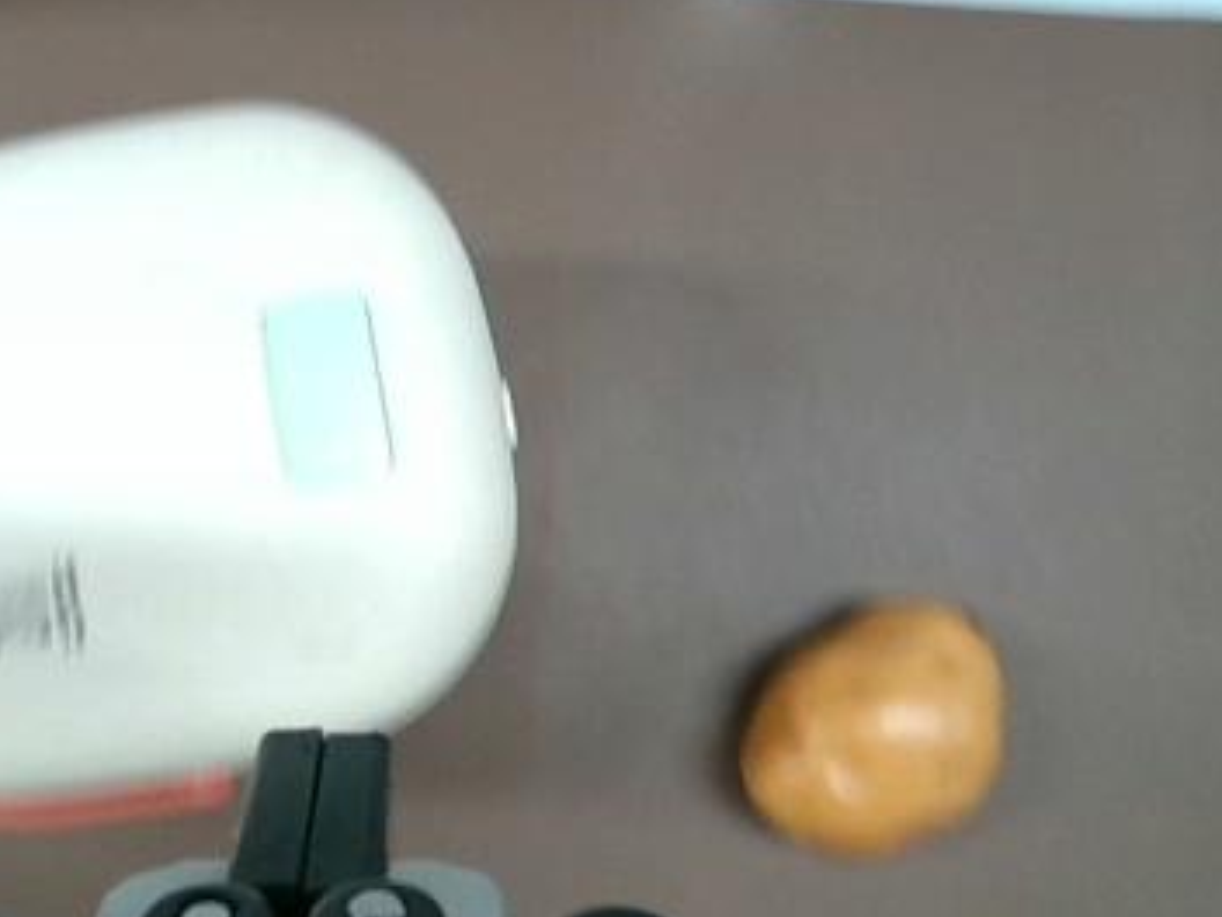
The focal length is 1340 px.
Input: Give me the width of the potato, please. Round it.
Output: approx. 8 cm
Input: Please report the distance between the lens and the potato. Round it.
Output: approx. 42 cm
